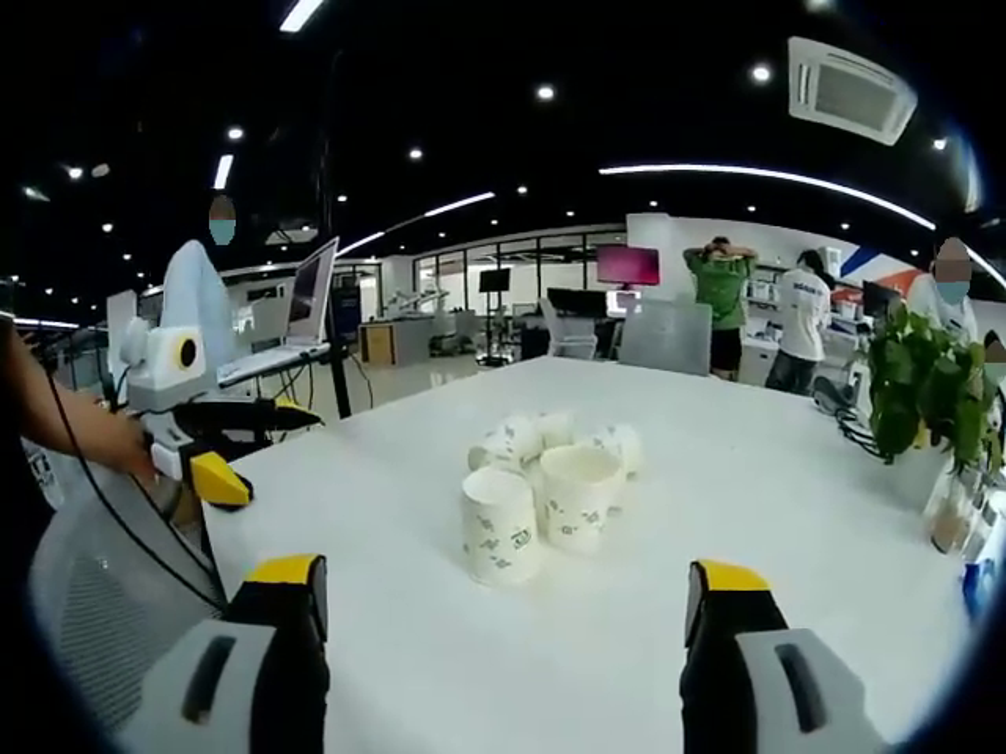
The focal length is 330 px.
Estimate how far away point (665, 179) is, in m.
3.285
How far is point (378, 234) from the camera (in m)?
4.911
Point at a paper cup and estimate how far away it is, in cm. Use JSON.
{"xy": [500, 545], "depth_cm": 24.2}
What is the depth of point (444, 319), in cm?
541.3
